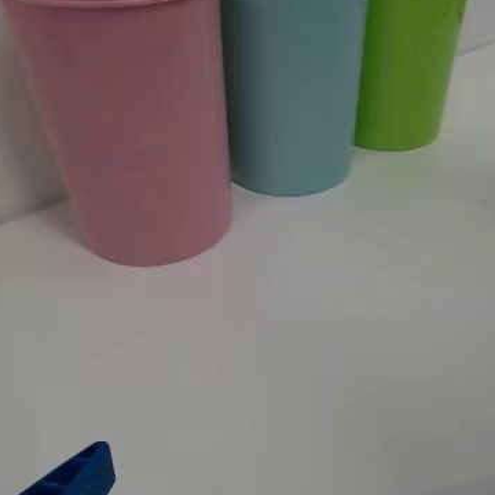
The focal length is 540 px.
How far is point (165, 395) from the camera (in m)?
0.39
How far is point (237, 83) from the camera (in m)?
0.52
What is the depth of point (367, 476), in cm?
33.7
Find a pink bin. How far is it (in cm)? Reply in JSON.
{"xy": [128, 80], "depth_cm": 38.1}
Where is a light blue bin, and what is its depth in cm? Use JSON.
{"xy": [293, 25], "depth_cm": 46.8}
